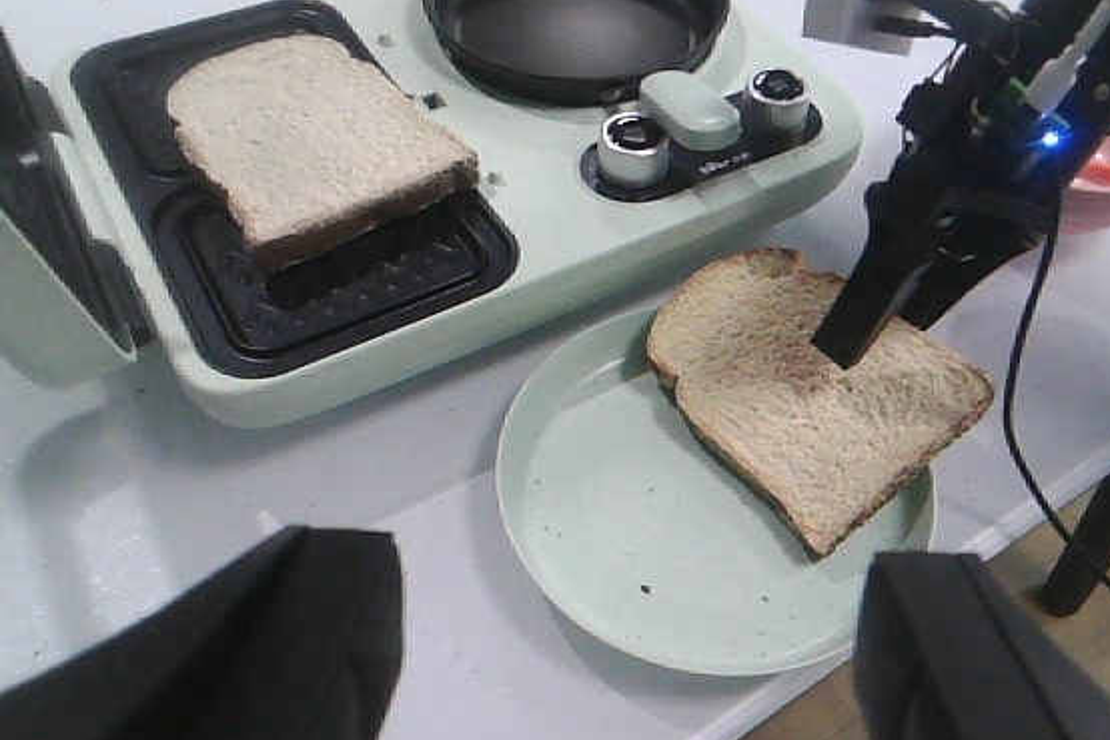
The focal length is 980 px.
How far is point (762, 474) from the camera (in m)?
0.422
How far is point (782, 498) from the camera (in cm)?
41.5
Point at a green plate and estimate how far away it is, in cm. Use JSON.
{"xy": [638, 536], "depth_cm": 41.3}
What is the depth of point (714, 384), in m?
0.443
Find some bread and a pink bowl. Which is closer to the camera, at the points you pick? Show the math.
Bread: at (826, 438), depth: about 43.0 cm
Pink bowl: at (1102, 205), depth: about 49.7 cm
Compare the depths: 43.0 < 49.7
Closer to the camera: bread
